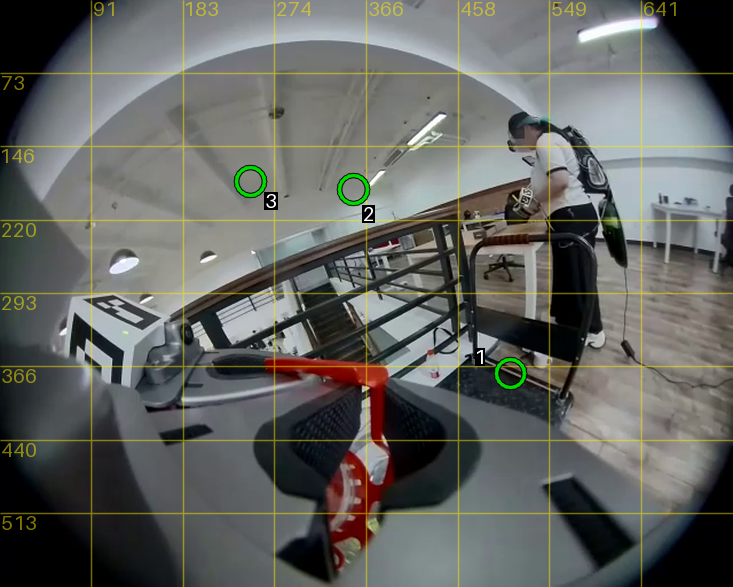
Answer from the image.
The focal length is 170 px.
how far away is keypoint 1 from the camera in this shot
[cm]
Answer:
67cm.
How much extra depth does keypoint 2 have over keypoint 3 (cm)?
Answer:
227cm.
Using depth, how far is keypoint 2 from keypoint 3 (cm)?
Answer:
350cm.
